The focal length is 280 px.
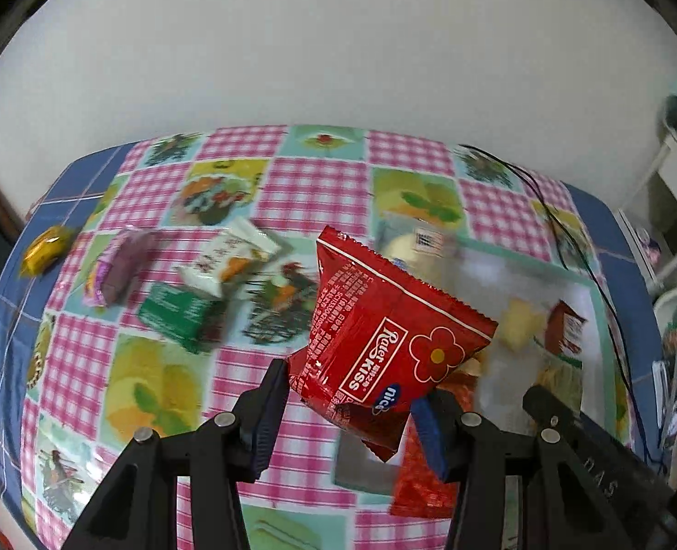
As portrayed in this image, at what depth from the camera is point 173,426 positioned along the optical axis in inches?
7.10

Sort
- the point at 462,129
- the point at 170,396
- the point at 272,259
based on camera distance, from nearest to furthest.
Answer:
the point at 170,396
the point at 272,259
the point at 462,129

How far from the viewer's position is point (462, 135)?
38.8cm

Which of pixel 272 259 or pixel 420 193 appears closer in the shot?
pixel 272 259

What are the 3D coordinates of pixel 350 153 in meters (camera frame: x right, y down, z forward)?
(0.016, -0.164, 0.356)

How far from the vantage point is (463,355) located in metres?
0.09

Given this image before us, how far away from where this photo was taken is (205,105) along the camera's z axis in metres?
0.37

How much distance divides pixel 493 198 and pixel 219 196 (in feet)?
1.16

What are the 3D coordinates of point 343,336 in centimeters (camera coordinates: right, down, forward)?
(0.2, 1.9, 8.8)

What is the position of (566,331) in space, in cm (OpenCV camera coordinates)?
(23.0, 5.2, 21.1)

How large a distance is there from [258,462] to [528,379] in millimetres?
255

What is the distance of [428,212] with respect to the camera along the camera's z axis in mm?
308

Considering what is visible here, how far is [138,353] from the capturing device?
21.0 cm

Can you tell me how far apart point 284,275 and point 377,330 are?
0.19 meters

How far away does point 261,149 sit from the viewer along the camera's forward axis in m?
0.36

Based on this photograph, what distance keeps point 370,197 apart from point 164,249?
0.24 meters

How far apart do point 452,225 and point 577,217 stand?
0.925ft

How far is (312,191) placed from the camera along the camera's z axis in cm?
31.6

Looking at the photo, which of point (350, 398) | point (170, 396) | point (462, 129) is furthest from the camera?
point (462, 129)

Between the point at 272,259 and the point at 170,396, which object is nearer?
the point at 170,396

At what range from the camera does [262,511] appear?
0.15 m

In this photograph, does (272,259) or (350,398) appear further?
(272,259)

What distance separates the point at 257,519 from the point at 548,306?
0.35 meters
